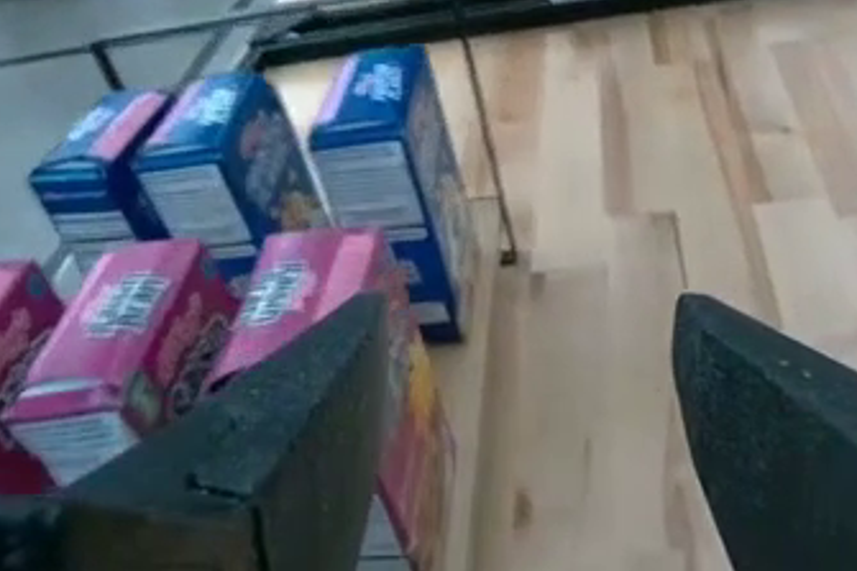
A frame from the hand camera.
### Would the gripper still be short of the pink Raisin Bran cereal box seen at (328,265) after advancing 6 cm in the direction it points? (Y/N)
Y.

### tcp to the blue box seen at (379,139) along the approach axis, how far
21.7 cm.

### Give the lateral move that would center the gripper on the blue box seen at (379,139).
Left: 4.2 cm.

### What lateral correction lines the TCP up with the pink Raisin Bran cereal box seen at (328,265)?
Left: 5.1 cm.

